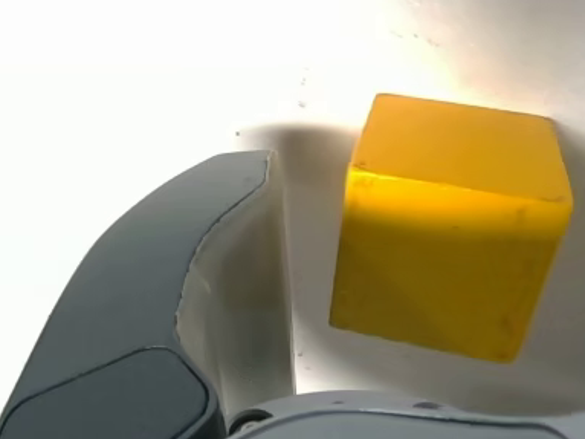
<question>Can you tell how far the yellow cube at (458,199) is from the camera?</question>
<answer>0.109 m</answer>
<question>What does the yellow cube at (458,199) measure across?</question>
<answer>0.040 m</answer>
